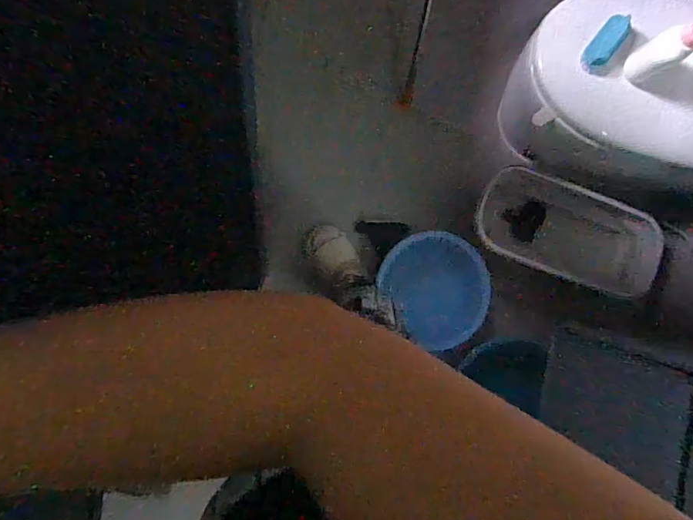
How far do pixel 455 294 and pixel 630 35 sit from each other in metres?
0.752

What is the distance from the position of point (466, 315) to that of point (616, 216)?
21.47 inches

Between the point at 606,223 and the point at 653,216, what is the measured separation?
4.93 inches

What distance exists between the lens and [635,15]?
0.890m

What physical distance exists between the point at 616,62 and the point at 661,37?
0.352ft

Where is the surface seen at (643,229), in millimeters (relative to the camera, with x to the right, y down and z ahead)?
(886, -88, 1269)

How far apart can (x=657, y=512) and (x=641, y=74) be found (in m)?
1.029

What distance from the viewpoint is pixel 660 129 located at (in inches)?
42.62

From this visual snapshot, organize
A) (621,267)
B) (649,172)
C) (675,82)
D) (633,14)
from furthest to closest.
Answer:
(621,267) → (649,172) → (675,82) → (633,14)

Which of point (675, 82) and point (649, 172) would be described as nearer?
point (675, 82)

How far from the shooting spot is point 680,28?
796 mm

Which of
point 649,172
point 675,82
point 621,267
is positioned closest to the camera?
point 675,82

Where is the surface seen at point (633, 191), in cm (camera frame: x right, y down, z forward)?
(84.0, -19.7, 123.9)

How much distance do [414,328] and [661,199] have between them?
0.785 metres

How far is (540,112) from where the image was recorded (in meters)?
1.014

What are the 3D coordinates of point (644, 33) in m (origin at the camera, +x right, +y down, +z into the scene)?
(0.638, -0.476, 0.882)

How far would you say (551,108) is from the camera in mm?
996

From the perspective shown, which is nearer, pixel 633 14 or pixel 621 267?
pixel 633 14

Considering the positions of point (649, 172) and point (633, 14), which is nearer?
point (633, 14)

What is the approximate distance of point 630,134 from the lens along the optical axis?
1141 millimetres

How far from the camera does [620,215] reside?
50.76 inches

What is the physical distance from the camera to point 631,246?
130.3 cm

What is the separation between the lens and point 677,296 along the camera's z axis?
4.176 feet
